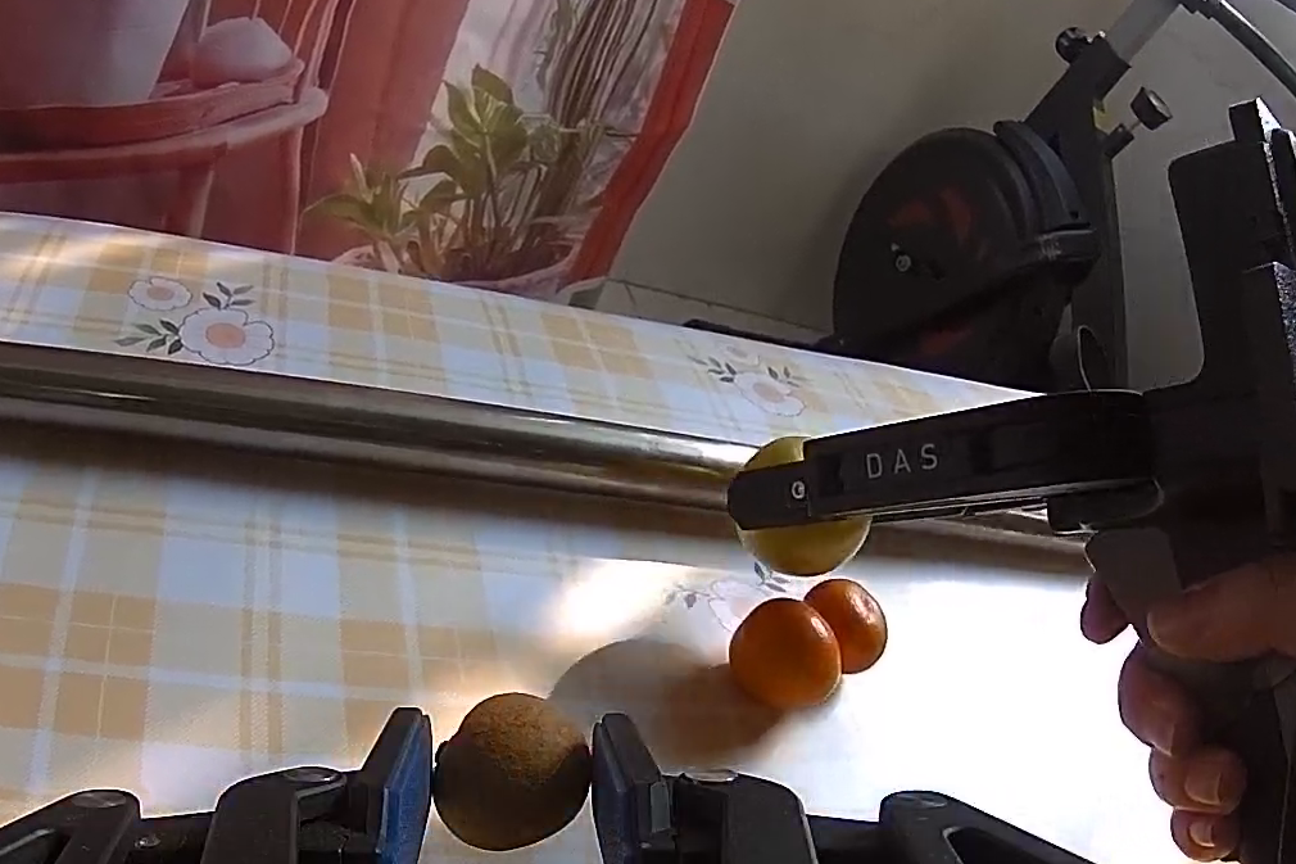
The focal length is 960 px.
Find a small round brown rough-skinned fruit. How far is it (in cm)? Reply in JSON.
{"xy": [512, 787], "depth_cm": 13.9}
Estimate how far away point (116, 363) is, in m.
0.297
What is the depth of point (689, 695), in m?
0.310
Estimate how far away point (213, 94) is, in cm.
59.9
